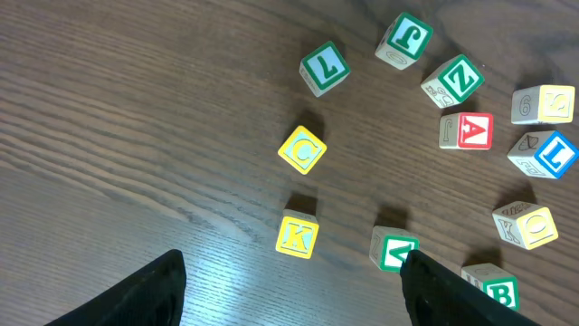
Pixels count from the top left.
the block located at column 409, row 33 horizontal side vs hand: right
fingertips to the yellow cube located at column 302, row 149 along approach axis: 14.8 cm
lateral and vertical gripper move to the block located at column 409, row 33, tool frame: right by 9.6 cm, then up by 6.3 cm
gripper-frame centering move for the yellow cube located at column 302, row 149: right by 0.9 cm, then down by 2.3 cm
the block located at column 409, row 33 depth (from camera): 23.8 cm
